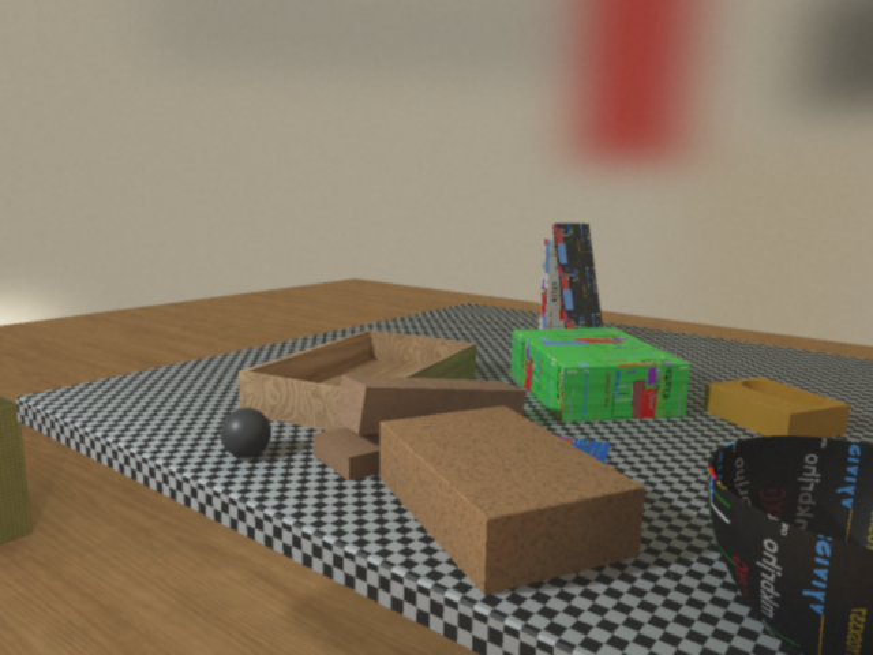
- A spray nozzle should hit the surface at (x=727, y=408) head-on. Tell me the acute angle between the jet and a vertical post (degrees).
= 90
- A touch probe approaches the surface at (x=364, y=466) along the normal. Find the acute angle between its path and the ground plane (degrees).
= 0
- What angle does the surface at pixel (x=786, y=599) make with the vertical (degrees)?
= 21
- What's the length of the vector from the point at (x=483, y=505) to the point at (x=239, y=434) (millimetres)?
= 255
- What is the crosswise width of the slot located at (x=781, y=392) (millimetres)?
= 40
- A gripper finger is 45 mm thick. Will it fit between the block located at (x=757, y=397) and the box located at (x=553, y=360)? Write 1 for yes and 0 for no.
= 0
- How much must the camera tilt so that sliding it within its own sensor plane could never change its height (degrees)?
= 78
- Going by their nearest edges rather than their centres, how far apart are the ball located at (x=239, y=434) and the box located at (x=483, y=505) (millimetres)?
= 104
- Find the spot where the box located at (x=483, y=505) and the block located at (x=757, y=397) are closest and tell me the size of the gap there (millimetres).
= 265
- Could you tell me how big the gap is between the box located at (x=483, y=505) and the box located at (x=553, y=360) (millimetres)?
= 120
